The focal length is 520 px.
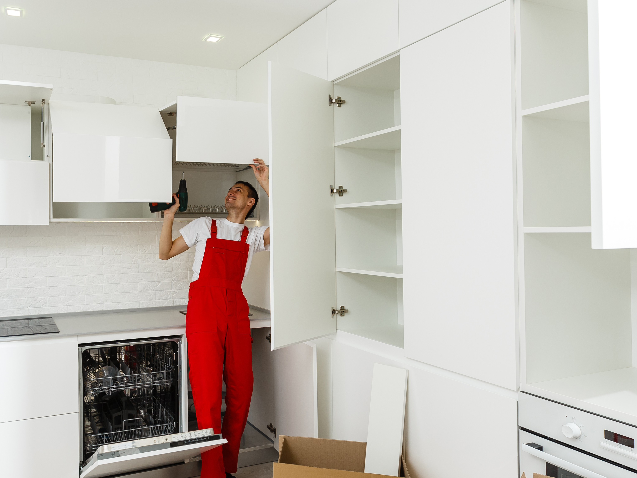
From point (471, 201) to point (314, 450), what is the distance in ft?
4.12

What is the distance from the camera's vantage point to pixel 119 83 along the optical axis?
11.3 feet

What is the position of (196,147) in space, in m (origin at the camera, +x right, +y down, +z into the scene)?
(-0.65, -0.49, 2.78)

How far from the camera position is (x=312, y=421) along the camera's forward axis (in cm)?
264

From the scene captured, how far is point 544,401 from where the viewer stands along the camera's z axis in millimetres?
1528

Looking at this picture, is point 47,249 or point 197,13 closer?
point 197,13

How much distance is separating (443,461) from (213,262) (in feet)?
4.98

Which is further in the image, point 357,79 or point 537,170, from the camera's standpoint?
point 357,79

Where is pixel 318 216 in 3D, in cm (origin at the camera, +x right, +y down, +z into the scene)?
(0, -11, 247)

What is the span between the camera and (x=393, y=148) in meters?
2.76

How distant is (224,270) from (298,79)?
42.8 inches

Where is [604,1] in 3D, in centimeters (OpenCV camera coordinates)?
(60, -50, 107)

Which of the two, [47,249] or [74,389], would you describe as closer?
[74,389]

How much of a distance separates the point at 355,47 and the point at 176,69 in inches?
66.2

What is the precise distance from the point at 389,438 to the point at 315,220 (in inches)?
39.8

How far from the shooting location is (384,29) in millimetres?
2200

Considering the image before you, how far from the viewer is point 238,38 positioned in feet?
10.2

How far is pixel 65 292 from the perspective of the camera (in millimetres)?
3302

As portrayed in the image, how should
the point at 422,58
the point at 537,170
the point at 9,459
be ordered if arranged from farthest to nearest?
the point at 9,459 → the point at 422,58 → the point at 537,170

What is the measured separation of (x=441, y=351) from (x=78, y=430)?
1.90 m

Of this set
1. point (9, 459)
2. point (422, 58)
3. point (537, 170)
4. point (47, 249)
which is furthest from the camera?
point (47, 249)

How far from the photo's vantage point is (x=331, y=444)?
7.35ft

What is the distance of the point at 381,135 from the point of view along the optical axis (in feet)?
7.71
